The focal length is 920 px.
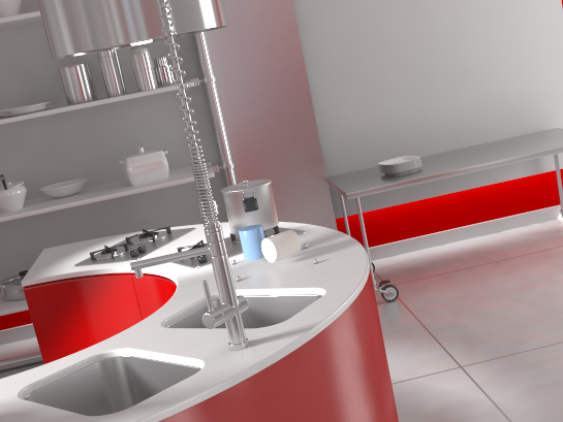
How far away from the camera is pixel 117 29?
10.1 ft

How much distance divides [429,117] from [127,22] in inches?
122

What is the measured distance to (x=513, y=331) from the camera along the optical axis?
4363 millimetres

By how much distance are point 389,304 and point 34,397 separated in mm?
3165

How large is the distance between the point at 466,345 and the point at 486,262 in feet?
4.56

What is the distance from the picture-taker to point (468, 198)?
6.24m

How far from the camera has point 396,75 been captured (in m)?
5.75

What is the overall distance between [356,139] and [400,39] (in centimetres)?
68

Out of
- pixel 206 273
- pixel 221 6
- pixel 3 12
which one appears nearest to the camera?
pixel 206 273

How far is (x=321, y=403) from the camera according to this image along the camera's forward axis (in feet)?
7.33

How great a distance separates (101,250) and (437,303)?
2.15 metres

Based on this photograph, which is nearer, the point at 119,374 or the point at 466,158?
the point at 119,374

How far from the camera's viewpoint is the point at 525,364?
3944mm

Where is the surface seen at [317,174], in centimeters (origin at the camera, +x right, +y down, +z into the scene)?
(23, -22, 572)

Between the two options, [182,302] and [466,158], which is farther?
[466,158]

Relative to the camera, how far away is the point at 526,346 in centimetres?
415

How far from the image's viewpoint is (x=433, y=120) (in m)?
5.82

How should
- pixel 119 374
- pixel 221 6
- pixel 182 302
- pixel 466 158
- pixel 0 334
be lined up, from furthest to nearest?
pixel 0 334 → pixel 466 158 → pixel 221 6 → pixel 182 302 → pixel 119 374

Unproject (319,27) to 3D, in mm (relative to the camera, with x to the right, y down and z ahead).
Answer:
(236, -1124, 5646)

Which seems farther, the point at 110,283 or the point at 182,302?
the point at 110,283

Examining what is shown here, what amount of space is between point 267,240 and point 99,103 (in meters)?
2.43

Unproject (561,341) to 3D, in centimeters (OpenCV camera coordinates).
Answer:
(128, 60, 412)

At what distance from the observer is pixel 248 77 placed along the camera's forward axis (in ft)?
18.3
